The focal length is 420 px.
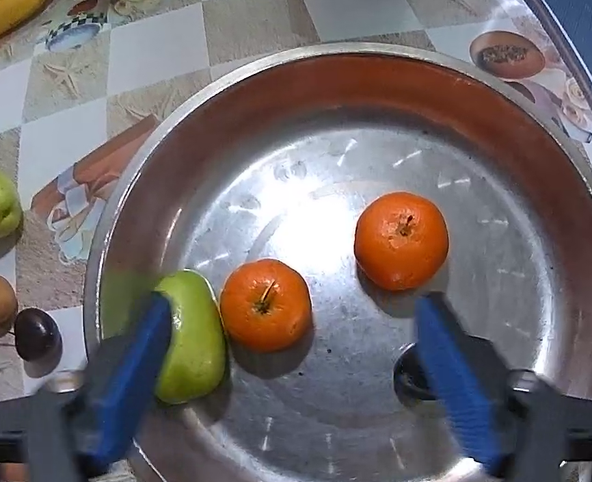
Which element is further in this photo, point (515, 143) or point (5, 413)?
point (515, 143)

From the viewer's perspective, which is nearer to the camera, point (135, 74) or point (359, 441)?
point (359, 441)

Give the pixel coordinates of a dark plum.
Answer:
(413,373)

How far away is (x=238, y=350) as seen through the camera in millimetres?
186

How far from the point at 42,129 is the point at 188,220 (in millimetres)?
129

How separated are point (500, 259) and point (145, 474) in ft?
0.608

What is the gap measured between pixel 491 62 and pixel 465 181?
0.286ft

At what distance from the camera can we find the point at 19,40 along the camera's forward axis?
0.840 feet

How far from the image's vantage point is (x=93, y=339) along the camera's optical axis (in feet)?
0.519

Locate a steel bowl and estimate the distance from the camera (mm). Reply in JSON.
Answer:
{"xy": [588, 198], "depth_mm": 162}

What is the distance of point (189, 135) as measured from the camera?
0.620 ft

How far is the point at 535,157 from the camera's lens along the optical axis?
0.179 metres

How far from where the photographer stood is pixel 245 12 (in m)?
0.242

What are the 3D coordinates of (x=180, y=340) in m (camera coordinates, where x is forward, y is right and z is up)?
(0.156, -0.044, -0.039)

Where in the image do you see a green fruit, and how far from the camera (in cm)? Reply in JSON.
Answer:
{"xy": [193, 339], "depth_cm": 15.7}

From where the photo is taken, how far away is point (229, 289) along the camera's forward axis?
16.8 centimetres

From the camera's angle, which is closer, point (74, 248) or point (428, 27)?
point (74, 248)

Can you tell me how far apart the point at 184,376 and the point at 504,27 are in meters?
0.275

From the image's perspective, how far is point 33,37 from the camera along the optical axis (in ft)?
0.833

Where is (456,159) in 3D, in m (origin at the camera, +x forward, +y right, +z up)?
(0.203, 0.084, 0.041)
